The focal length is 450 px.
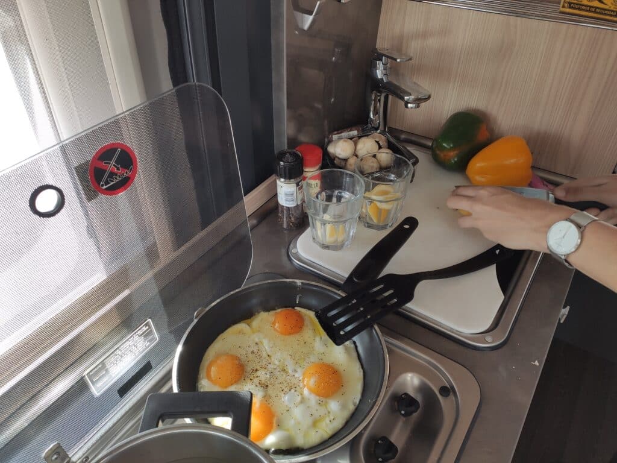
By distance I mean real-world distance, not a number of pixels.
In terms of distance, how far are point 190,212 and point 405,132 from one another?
30.2 inches

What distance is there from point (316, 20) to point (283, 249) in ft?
1.49

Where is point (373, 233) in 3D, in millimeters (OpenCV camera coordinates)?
(134, 3, 926)

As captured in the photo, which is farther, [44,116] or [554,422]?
[554,422]

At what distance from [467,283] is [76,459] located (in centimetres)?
65

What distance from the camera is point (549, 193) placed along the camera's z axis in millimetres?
914

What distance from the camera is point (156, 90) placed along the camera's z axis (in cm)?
72

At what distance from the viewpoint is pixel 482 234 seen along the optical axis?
34.9 inches

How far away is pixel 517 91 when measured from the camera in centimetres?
103

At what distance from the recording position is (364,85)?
3.83ft

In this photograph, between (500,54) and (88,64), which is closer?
(88,64)

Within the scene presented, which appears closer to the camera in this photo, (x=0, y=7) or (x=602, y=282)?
(x=0, y=7)

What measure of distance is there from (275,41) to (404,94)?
1.00 feet

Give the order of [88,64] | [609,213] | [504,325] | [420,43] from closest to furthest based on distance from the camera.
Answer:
1. [88,64]
2. [504,325]
3. [609,213]
4. [420,43]

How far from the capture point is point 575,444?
121 cm

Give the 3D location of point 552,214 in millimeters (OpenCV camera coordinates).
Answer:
(418, -29, 773)

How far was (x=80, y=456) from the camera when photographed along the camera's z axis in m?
0.54

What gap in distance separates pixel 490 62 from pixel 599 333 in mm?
786

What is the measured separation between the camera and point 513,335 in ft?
2.43

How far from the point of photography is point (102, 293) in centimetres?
56

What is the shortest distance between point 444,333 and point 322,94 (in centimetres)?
58

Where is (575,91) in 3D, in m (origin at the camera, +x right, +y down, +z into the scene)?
(0.57, -0.30, 0.97)

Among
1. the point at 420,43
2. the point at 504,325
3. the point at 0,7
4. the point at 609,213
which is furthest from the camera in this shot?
the point at 420,43
